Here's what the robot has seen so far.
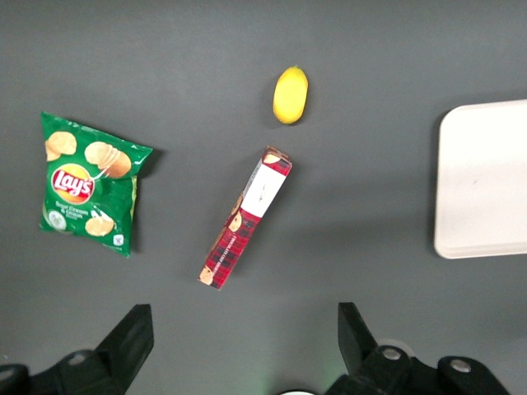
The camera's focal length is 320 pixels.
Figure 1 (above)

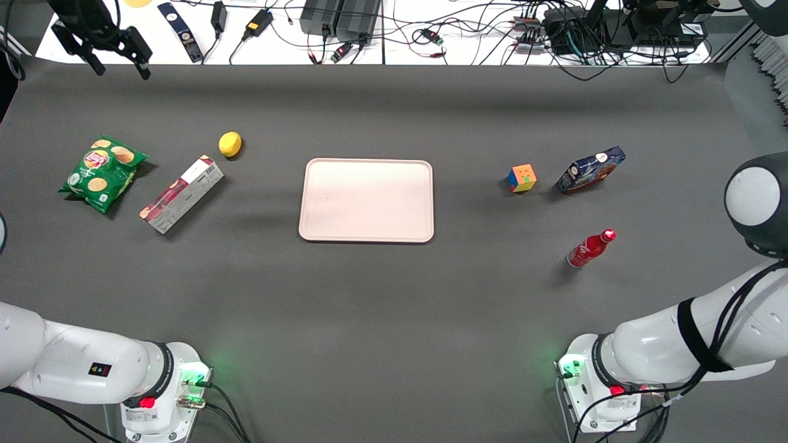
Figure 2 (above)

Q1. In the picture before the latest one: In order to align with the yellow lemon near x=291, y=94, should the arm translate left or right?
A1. Going by the photo, right.

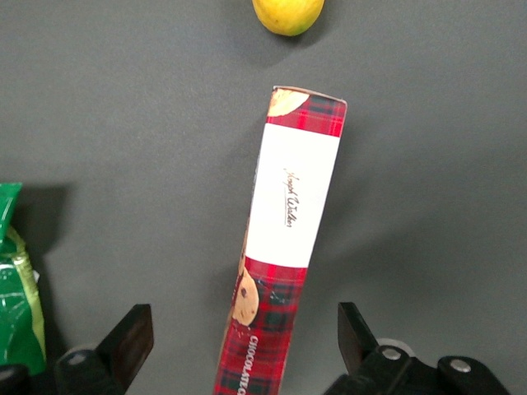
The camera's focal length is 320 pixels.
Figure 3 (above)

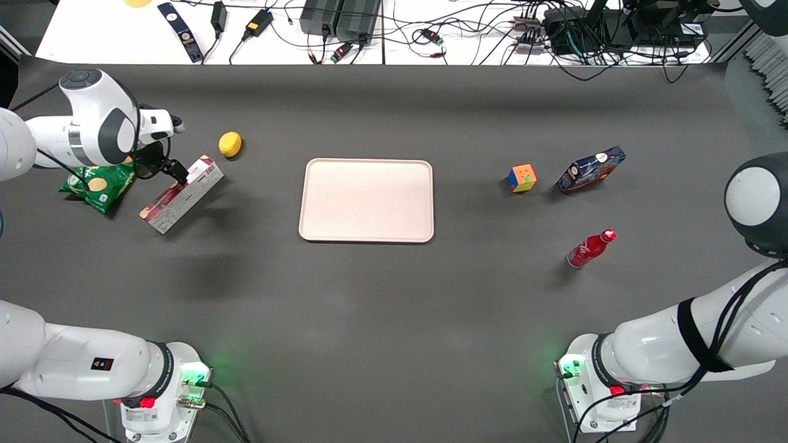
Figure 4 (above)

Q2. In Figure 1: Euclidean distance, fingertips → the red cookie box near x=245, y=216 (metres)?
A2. 0.330 m.

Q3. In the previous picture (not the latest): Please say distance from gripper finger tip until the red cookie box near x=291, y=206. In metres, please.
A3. I estimate 0.057 m.

